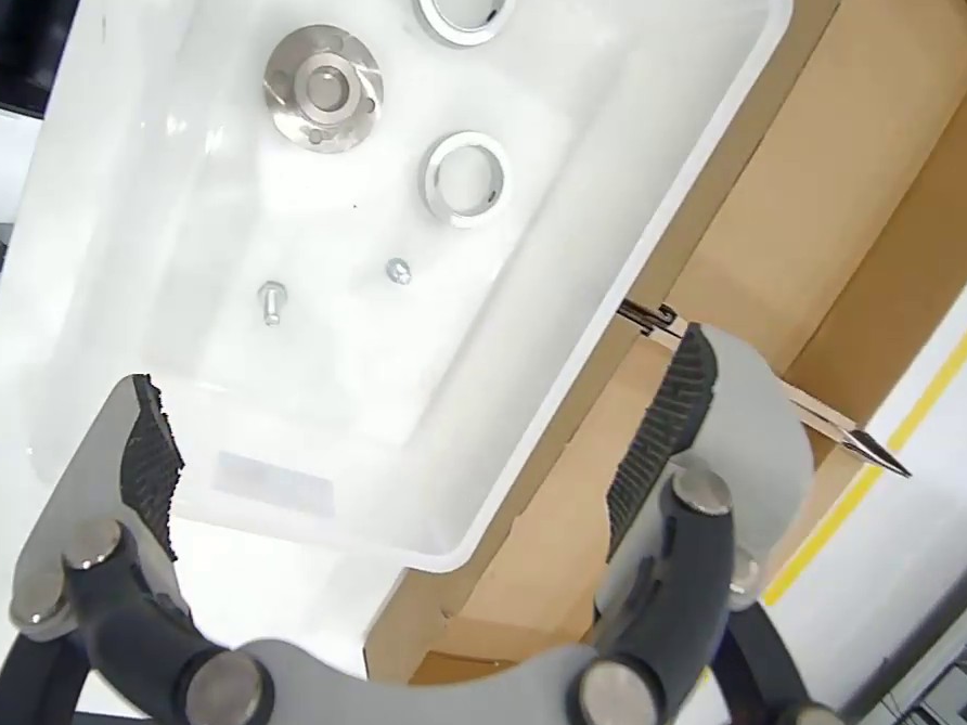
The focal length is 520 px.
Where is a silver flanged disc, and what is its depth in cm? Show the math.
Pixel: (325, 90)
Edge pixels: (270, 108), (379, 69)
Size in pixels = sqrt((379 - 270)^2 + (108 - 69)^2) = 116 px
Actual size: about 5.5 cm
Depth = focal length * actual size / size in pixels = 520 * 5.5 / 116 = 24.7 cm
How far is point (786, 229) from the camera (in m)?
0.349
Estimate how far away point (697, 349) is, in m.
0.101
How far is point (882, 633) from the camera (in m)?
2.077
